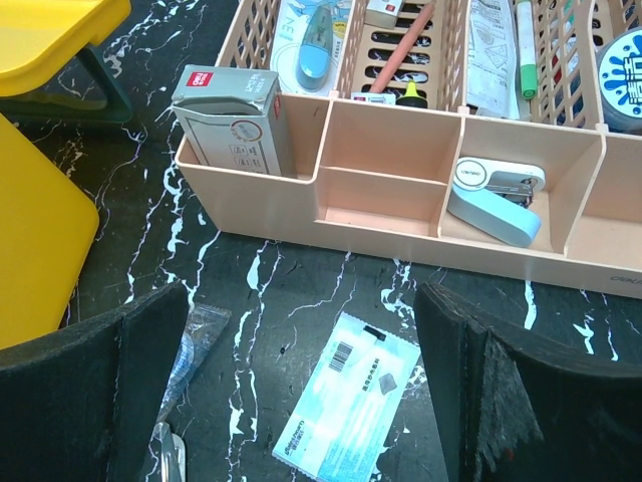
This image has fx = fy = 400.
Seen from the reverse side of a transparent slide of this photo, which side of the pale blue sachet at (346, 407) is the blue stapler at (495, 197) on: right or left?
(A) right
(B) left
B
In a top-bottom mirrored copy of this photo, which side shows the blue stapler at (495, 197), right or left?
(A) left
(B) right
B
